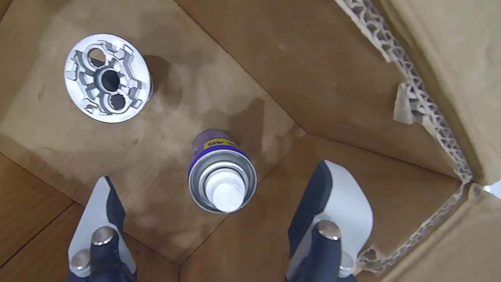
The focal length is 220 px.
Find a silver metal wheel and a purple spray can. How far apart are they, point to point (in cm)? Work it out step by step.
Silver metal wheel: at (107, 78), depth ≈ 14.9 cm
Purple spray can: at (222, 178), depth ≈ 12.1 cm
Gap in the image plane ≈ 10.6 cm
Depth gap = 14.9 − 12.1 = 2.8 cm
Total distance = √(gap in the image plane² + depth gap²) = √(10.6² + 2.8²) = 11.0 cm
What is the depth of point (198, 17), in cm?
17.6
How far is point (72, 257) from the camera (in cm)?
8.1
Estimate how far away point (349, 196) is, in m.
0.08
